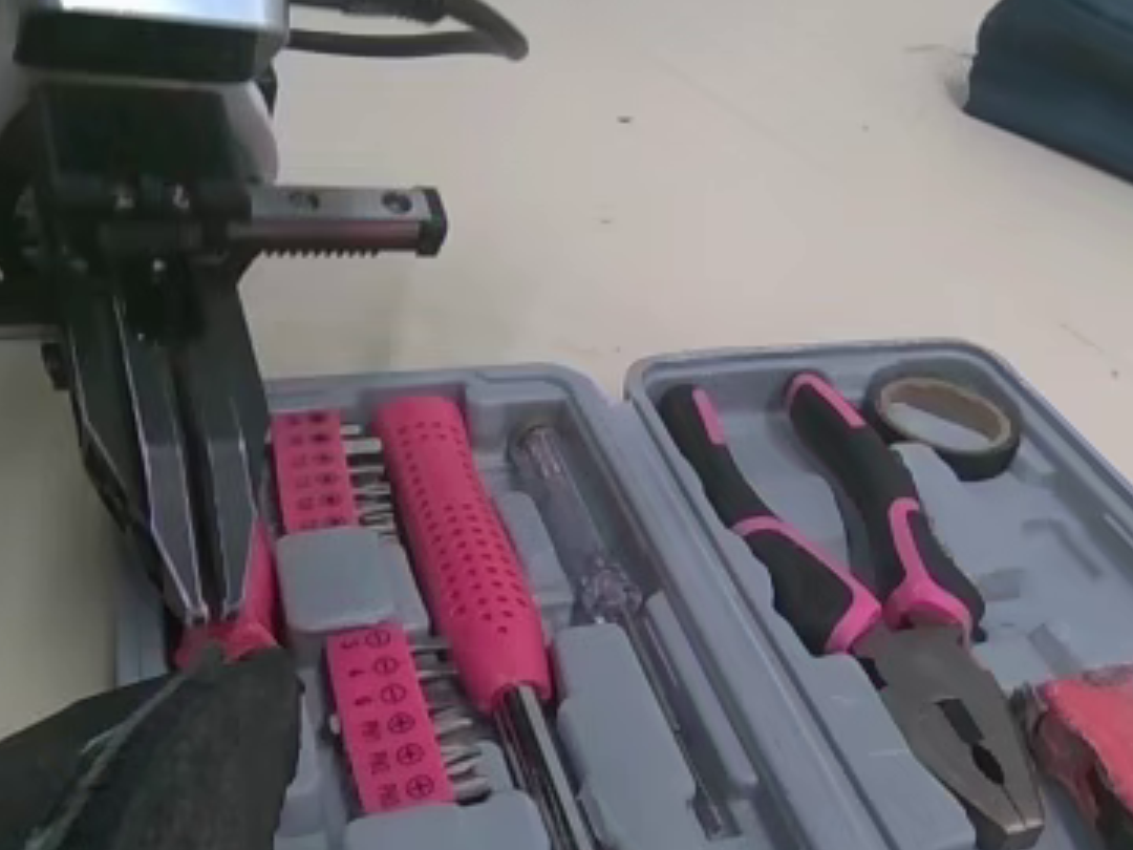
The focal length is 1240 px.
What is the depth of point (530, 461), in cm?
29.8
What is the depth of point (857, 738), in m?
0.235
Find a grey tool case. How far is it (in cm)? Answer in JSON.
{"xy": [1087, 565], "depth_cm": 30.1}
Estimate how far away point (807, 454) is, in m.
0.321
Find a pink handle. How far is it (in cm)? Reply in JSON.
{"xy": [464, 555], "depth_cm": 25.8}
